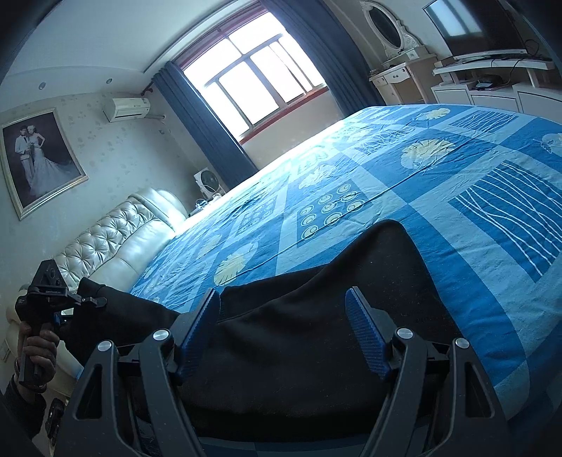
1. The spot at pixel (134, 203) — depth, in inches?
Roughly 59.9 in
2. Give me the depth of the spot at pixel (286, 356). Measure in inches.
Roughly 6.5 in
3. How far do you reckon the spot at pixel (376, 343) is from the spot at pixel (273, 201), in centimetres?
Roughly 62.8 cm
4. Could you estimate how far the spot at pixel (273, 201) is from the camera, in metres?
Roughly 0.677 m
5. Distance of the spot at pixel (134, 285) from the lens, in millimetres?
Roughly 1116 mm
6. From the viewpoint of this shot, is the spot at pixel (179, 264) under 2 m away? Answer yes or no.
Yes
